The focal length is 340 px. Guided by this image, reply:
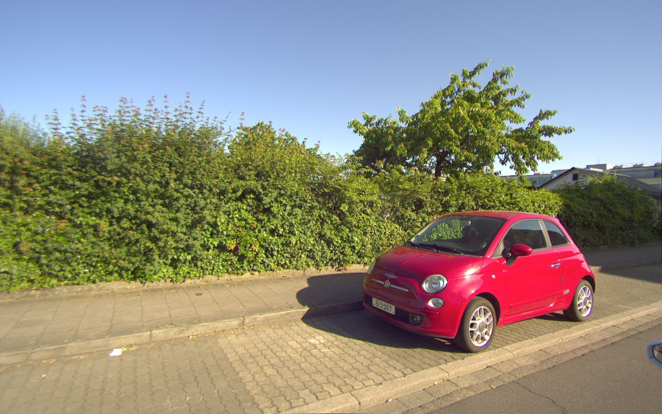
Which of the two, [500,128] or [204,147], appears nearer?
[204,147]

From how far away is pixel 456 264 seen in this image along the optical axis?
144 inches

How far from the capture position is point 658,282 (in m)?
7.20

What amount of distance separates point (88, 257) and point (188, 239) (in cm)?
136

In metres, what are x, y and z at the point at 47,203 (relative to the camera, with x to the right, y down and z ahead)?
(-4.25, -0.09, 5.04)

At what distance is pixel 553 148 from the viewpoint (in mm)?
10877

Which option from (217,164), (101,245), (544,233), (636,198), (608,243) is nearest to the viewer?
(544,233)

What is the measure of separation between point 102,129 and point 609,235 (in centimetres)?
1666

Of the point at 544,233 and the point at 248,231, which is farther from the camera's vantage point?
the point at 248,231

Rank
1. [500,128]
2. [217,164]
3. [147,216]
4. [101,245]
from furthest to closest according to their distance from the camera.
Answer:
[500,128]
[217,164]
[147,216]
[101,245]

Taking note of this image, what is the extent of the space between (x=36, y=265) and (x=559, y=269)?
7.22 meters

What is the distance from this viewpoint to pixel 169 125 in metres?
5.43

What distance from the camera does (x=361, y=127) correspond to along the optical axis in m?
10.5

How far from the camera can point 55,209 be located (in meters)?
5.19

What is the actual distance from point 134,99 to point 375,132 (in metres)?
7.21

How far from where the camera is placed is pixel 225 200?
6.04 m

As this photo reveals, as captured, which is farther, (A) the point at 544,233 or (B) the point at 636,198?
(B) the point at 636,198

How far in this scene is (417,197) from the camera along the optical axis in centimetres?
879

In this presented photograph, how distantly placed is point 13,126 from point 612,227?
17.7 m

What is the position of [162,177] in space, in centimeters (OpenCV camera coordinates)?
(-272, -49, 540)

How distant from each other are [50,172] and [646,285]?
1084 cm

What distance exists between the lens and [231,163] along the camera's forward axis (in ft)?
21.2

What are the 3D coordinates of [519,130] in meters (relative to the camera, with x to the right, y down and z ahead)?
(5.76, -2.36, 10.54)
